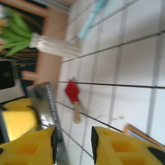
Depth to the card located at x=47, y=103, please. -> approximately 4.1 in
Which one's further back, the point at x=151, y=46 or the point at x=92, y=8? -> the point at x=92, y=8
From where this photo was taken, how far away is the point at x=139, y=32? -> approximately 11.9 in
